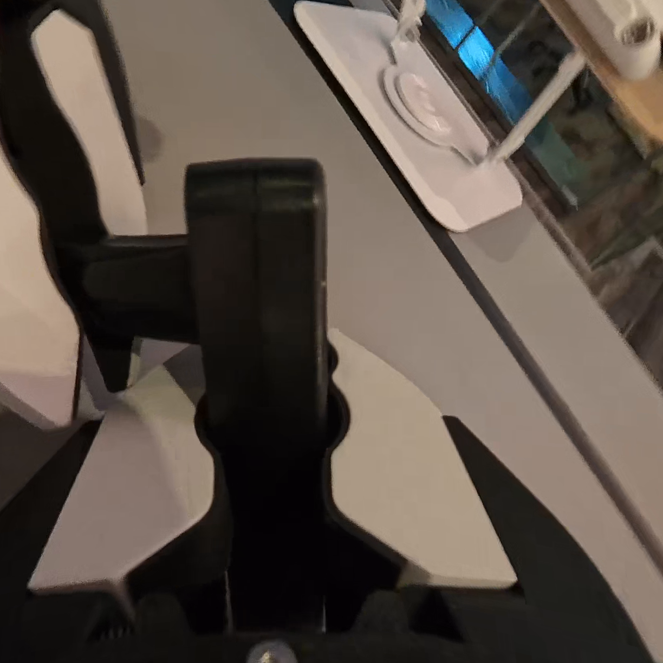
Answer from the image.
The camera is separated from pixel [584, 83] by 3.898 m.
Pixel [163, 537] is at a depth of 0.064 m.
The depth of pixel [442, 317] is 0.299 m.
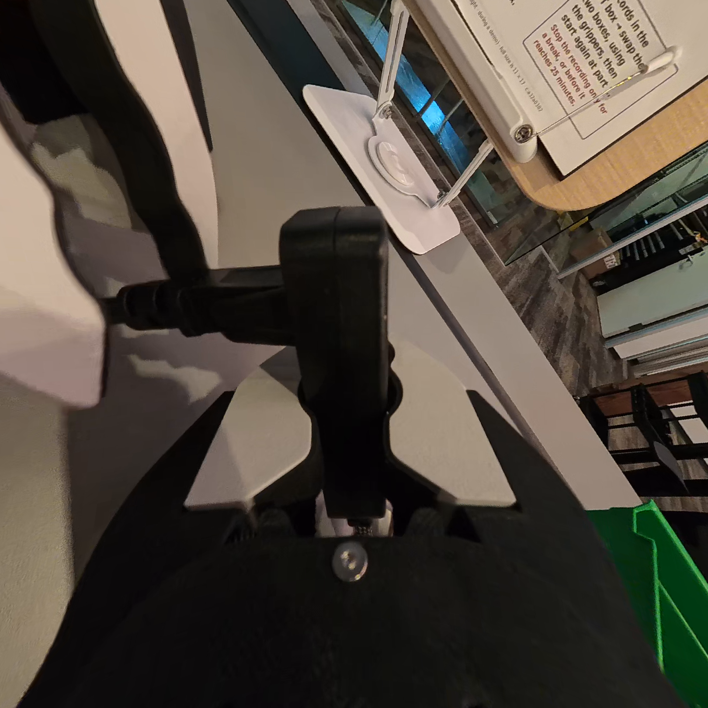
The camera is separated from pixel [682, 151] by 0.206 m.
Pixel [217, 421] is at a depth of 0.083 m.
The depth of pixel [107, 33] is 0.067 m.
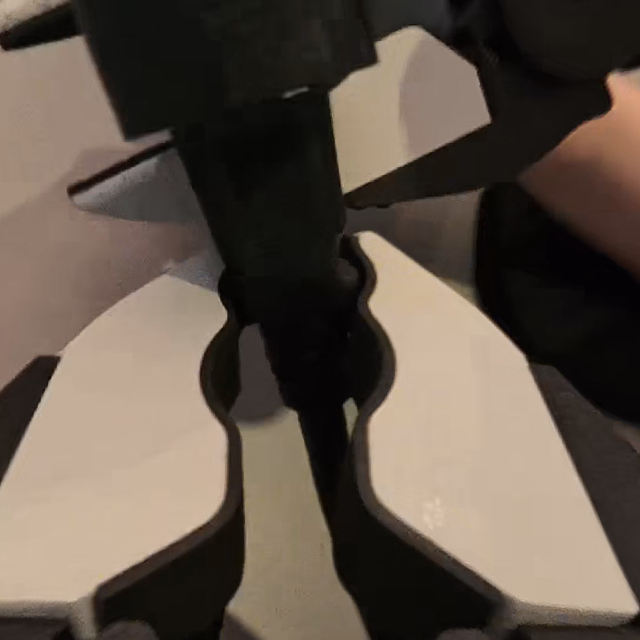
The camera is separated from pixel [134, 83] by 0.083 m.
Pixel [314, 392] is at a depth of 0.123 m.
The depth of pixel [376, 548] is 0.072 m.
